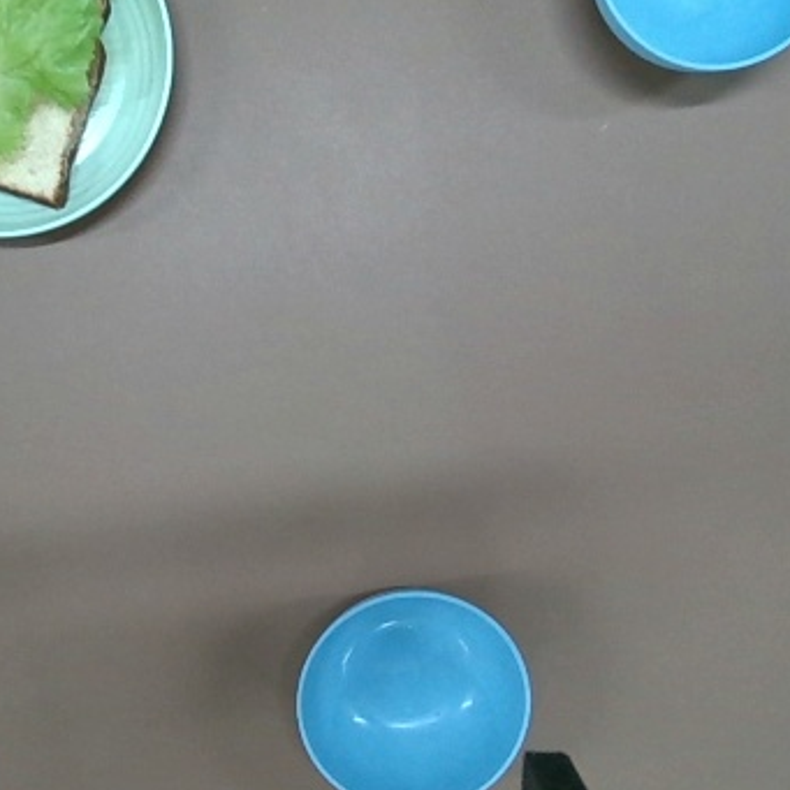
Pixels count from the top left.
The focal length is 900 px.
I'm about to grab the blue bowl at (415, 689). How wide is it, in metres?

I'd estimate 0.134 m.

